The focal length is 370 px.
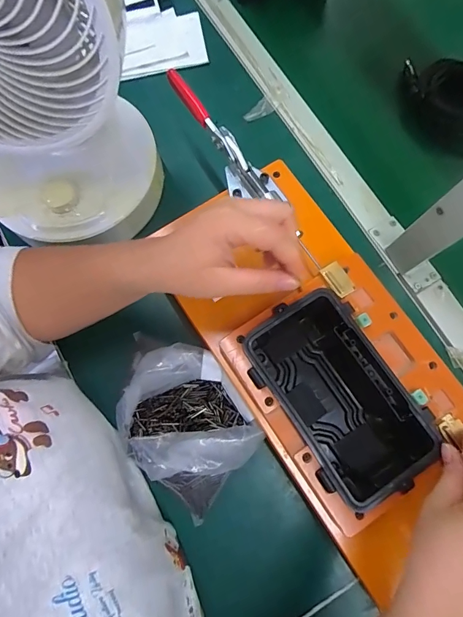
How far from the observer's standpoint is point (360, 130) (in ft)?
2.215

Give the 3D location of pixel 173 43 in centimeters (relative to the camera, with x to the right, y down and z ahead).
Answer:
(-8.2, -37.7, 53.6)

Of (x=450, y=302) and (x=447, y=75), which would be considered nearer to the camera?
(x=450, y=302)

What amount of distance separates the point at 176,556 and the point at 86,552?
10.7 cm

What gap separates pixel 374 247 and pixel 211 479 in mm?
334

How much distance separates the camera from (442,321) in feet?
1.476

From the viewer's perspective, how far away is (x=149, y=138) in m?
0.443

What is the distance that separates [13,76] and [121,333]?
0.287 meters

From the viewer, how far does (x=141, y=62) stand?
531mm

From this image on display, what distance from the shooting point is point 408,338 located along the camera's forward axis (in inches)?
13.54

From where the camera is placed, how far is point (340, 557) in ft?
1.291

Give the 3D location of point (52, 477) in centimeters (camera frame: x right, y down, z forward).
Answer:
(-13.0, 12.3, 27.3)

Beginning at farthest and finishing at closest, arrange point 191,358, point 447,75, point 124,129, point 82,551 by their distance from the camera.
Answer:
1. point 447,75
2. point 124,129
3. point 191,358
4. point 82,551

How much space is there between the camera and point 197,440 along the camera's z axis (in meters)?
0.375

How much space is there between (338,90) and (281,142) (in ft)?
0.792

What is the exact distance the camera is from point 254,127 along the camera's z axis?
0.517m

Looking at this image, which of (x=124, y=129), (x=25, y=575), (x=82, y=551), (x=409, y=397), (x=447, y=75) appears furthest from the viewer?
(x=447, y=75)

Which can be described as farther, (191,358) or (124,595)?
(191,358)

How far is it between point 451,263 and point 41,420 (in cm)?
79.8

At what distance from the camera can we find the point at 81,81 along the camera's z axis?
30.9cm

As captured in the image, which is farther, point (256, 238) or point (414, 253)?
point (414, 253)

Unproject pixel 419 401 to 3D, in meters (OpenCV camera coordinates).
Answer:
(0.162, 0.080, 0.322)

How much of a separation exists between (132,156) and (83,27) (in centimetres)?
17.0
